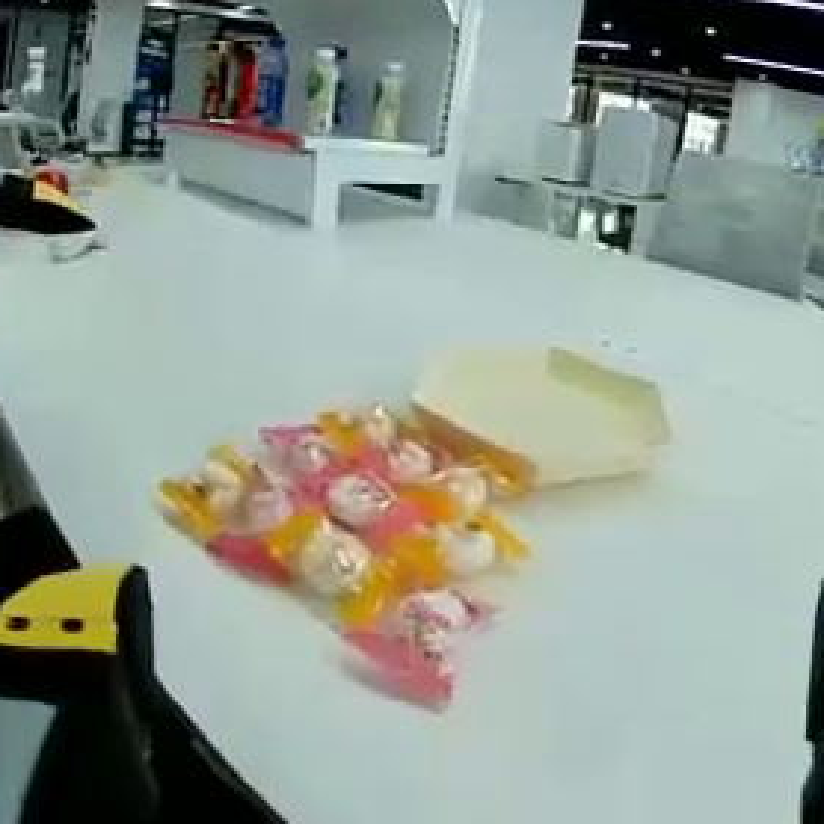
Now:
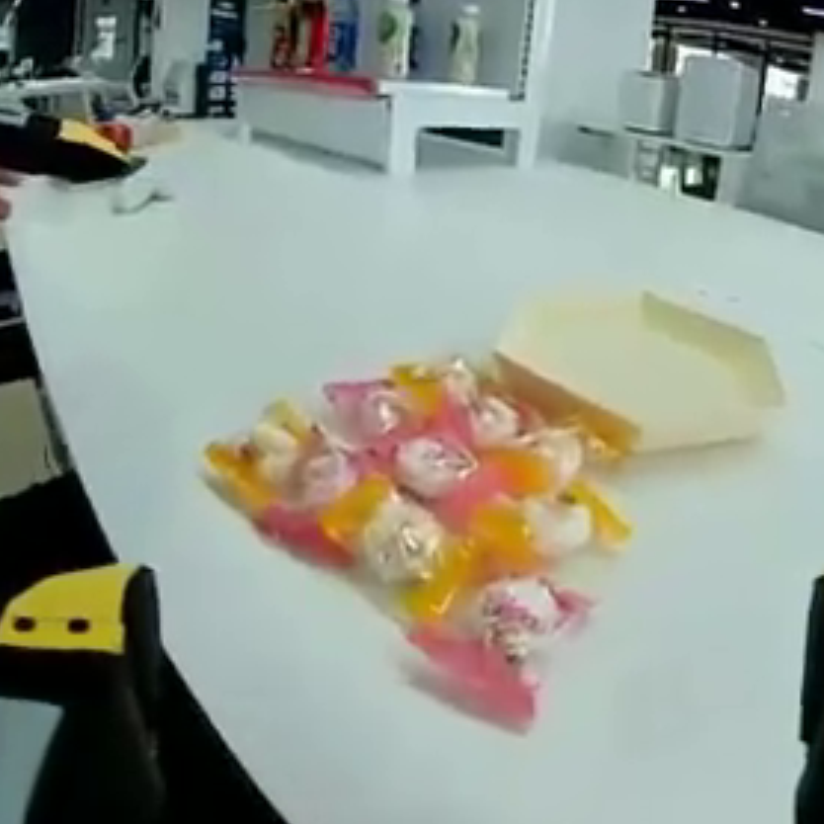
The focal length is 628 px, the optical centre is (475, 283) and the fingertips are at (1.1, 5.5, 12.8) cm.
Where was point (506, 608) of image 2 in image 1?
[424, 613]
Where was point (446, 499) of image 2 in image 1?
[370, 527]
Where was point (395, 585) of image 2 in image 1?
[330, 597]
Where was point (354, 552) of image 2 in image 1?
[293, 571]
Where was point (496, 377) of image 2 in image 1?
[413, 423]
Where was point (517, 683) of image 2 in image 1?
[435, 673]
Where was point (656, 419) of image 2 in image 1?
[553, 458]
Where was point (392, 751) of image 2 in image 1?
[335, 729]
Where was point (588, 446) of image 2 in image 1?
[492, 482]
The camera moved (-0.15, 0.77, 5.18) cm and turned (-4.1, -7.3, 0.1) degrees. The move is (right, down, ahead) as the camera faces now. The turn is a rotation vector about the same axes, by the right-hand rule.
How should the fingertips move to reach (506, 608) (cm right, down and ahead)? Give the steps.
Same point in image 1: (424, 613)
Lens distortion: too large to triangulate
Depth by eye ~ 21.2 cm
Right of the camera ~ 1.2 cm
Down from the camera ~ 12.1 cm
Offset = (right, down, depth) - fingertips = (1.2, 12.1, 21.2) - (1.1, 5.5, 12.8) = (0.1, 6.6, 8.4) cm
If I closed now, would that point be between the fingertips? no
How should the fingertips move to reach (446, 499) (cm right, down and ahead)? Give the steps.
Same point in image 1: (370, 527)
Lens distortion: too large to triangulate
Depth by eye ~ 28.4 cm
Right of the camera ~ -1.4 cm
Down from the camera ~ 10.2 cm
Offset = (right, down, depth) - fingertips = (-1.4, 10.2, 28.4) - (1.1, 5.5, 12.8) = (-2.5, 4.7, 15.6) cm
If I closed now, would that point be between the fingertips? no
